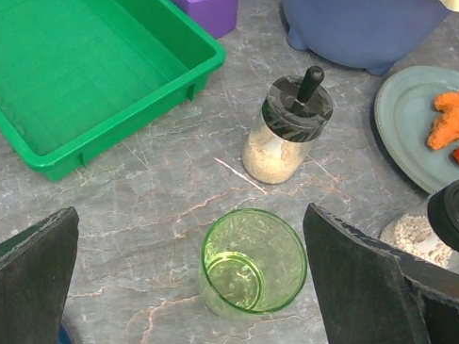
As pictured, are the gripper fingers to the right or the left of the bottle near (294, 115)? Left.
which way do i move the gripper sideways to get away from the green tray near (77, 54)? Right.
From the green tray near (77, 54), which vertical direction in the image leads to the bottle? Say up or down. Down.
